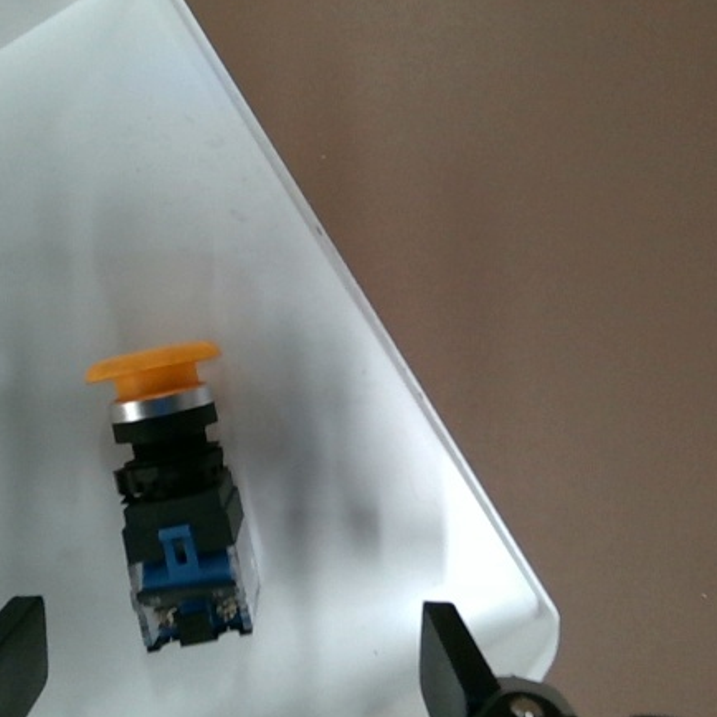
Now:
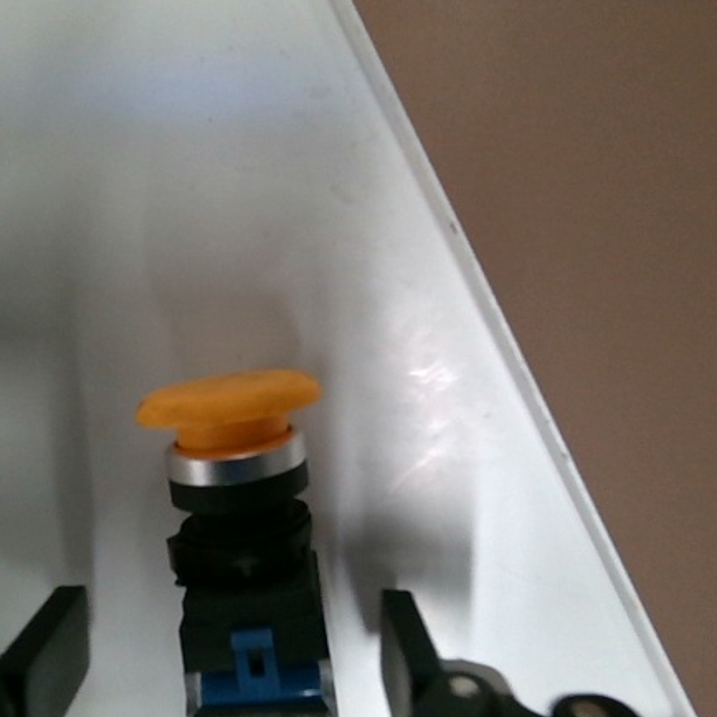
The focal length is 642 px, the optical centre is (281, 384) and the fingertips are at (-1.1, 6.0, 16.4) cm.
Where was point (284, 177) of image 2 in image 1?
[195, 206]
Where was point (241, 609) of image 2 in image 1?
[166, 512]
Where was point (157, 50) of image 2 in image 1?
[96, 124]
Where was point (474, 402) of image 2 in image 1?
[354, 363]
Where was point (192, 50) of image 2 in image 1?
[122, 122]
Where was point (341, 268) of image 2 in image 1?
[242, 270]
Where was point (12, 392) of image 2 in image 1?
out of view
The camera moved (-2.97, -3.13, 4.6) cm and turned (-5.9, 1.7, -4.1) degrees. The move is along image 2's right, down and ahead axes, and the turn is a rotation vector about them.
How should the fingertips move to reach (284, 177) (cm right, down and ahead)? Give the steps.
Same point in image 1: (195, 206)
Lens distortion: small
Corrected for the turn = (195, 206) rotated by (5.9, -1.7, 4.1) degrees = (188, 125)
Disparity in x = 188 - 284 = -96 px
Pixels from centre = 188 - 281 = -93 px
Depth = (focal length * move right - pixels from centre * move ahead) / disparity = (642 * (-2.97) - (-93) * 4.6) / (-96) = (-1906.74 - (-427.8)) / (-96) = -1478.94 / (-96) = 15.4 cm
Right of the camera = (x - centre x) * depth / focal length = (284 - 281) * 15.4 / 642 = 0.1 cm
Down from the camera = (y - centre y) * depth / focal length = (177 - 384) * 15.4 / 642 = -5.0 cm
From the fingertips = (right, down, depth) - fingertips = (0.1, -5.0, 15.4) - (-1.1, 6.0, 16.4) = (1.2, -11.0, -1.0) cm
Between the fingers? no
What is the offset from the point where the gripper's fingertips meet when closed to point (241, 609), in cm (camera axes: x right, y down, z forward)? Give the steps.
Same point in image 1: (166, 512)
Lens distortion: small
Corrected for the turn = (166, 512) rotated by (5.9, -1.7, 4.1) degrees = (142, 436)
Disparity in y = 436 - 609 = -173 px
Pixels from centre = 436 - 384 = 52 px
Depth = (focal length * move down - pixels from centre * move ahead) / disparity = (642 * (-3.13) - 52 * 4.6) / (-173) = (-2009.46 - 239.2) / (-173) = -2248.66 / (-173) = 13.0 cm
Right of the camera = (x - centre x) * depth / focal length = (241 - 281) * 13.0 / 642 = -0.8 cm
Down from the camera = (y - centre y) * depth / focal length = (609 - 384) * 13.0 / 642 = 4.6 cm
From the fingertips = (right, down, depth) - fingertips = (-0.8, 4.6, 13.0) - (-1.1, 6.0, 16.4) = (0.3, -1.4, -3.4) cm
Between the fingers? maybe
